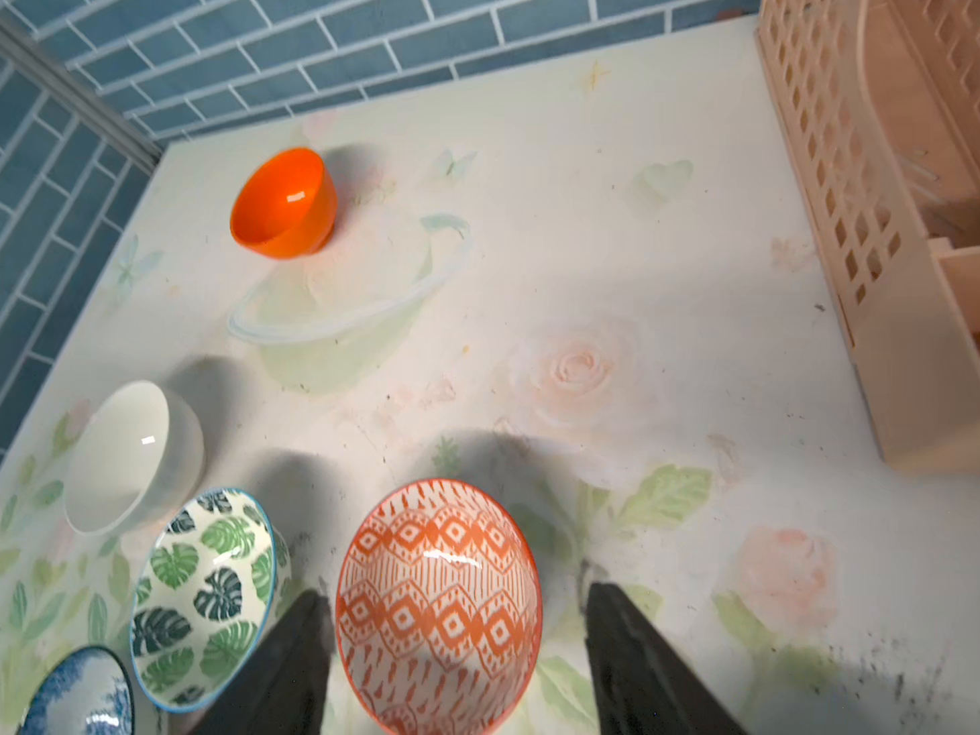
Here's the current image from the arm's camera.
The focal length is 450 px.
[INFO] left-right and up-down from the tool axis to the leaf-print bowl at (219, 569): 177 millimeters left, then 212 millimeters down
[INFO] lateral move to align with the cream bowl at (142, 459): 282 millimeters left
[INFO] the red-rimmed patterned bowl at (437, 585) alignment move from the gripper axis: 6 millimeters left, then 166 millimeters down
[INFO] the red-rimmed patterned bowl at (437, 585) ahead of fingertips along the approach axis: 130 millimeters
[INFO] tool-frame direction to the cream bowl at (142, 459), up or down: down
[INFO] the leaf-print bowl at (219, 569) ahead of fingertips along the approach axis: 177 millimeters
